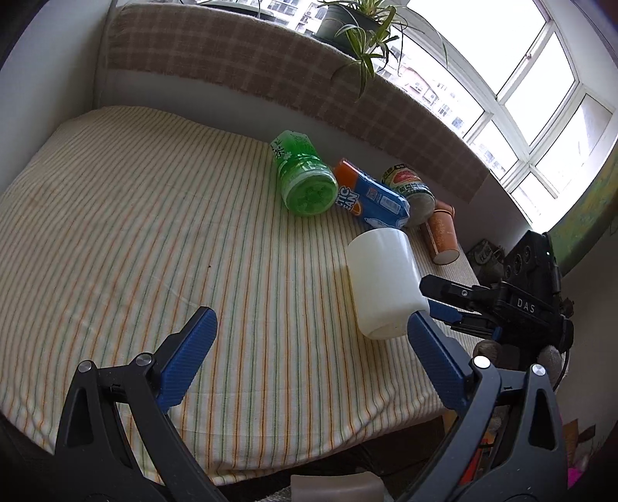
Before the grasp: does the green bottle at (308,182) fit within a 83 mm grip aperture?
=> Yes
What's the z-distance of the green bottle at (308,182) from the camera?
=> Looks like 24.6 cm.
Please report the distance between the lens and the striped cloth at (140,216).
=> It's roughly 17.8 cm from the lens.
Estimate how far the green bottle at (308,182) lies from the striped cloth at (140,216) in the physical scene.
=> That's roughly 17.3 cm.
